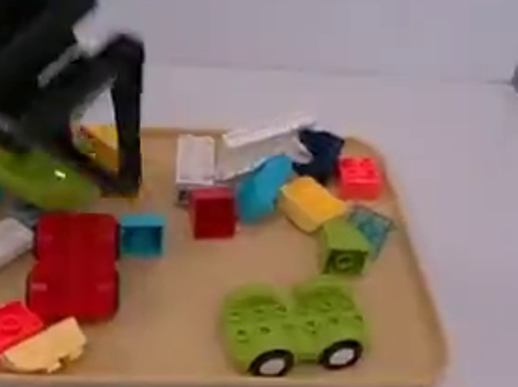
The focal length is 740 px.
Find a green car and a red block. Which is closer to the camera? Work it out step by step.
Green car: at (272, 335), depth ≈ 47.5 cm
Red block: at (214, 208), depth ≈ 56.1 cm
Comparison: 47.5 < 56.1
Answer: green car
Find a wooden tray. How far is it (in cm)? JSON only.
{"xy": [159, 343], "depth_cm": 49.6}
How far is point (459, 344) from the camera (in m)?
0.52
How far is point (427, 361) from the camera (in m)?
0.50
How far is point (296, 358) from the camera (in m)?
0.48
